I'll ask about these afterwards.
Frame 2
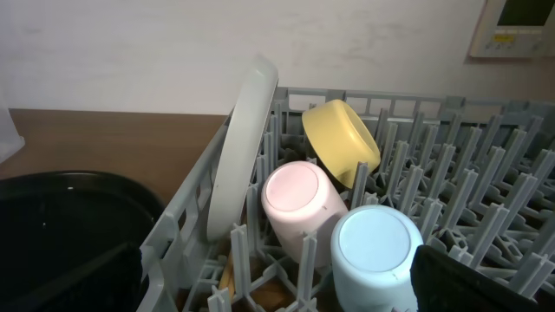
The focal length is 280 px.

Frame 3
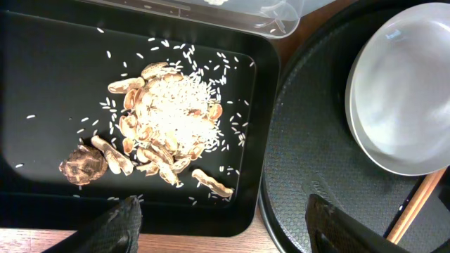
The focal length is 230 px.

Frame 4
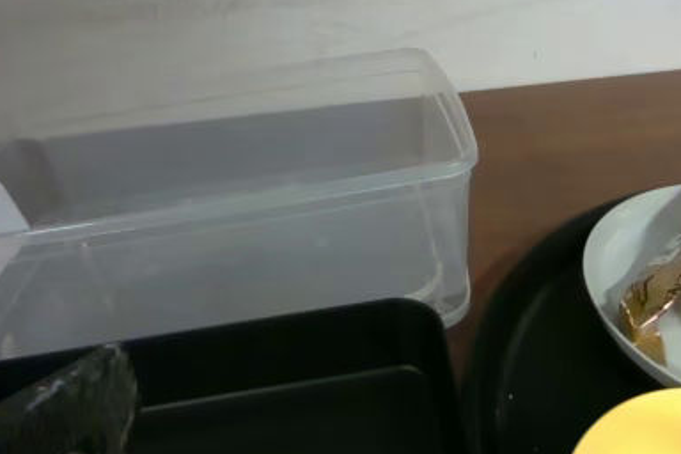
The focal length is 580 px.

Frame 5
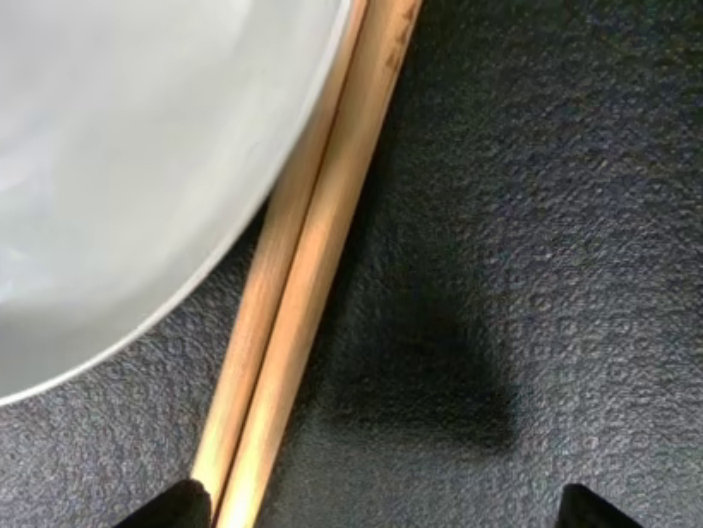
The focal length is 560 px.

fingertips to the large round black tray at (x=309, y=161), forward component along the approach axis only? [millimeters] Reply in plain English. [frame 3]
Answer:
That'd be 149 millimetres.
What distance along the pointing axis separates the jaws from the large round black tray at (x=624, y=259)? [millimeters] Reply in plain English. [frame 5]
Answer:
It's 25 millimetres.
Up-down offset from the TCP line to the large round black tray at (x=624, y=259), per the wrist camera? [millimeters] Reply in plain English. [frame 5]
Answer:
Shift 36 millimetres up to line up.
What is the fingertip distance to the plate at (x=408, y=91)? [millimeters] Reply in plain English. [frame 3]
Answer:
Around 288 millimetres to the plate at (x=408, y=91).
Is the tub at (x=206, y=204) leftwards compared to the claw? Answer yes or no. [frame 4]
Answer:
Yes.
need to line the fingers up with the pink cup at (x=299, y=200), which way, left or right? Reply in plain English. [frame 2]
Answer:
That's right.
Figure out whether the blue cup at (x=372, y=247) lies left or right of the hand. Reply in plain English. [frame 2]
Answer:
From what I can see, right.
